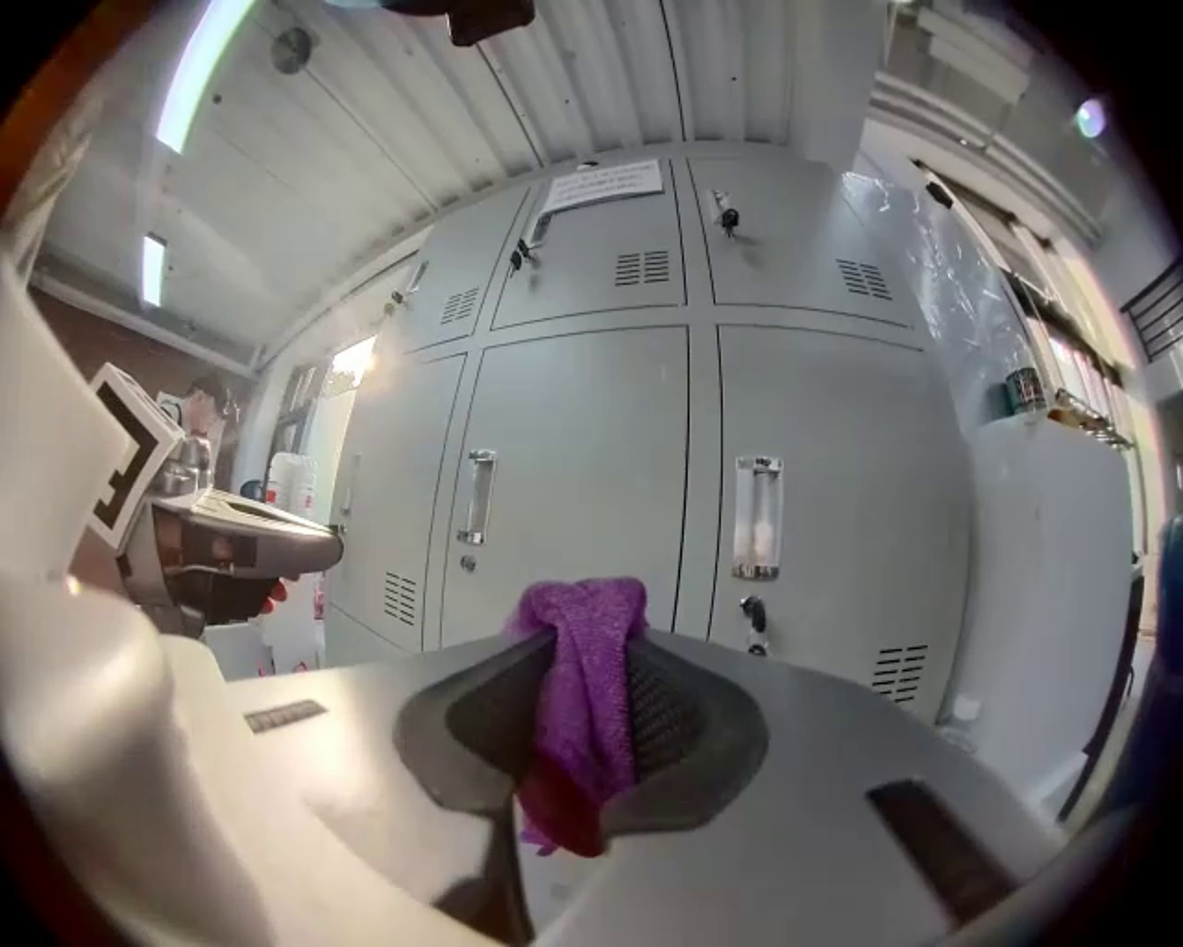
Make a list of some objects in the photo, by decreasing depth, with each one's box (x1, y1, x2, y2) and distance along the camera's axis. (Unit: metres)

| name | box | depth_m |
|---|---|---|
| gray metal locker | [394, 185, 529, 351] | 0.407 |
| gray metal locker | [327, 355, 466, 651] | 0.361 |
| gray metal locker | [494, 161, 686, 327] | 0.313 |
| gray metal locker | [442, 327, 688, 646] | 0.278 |

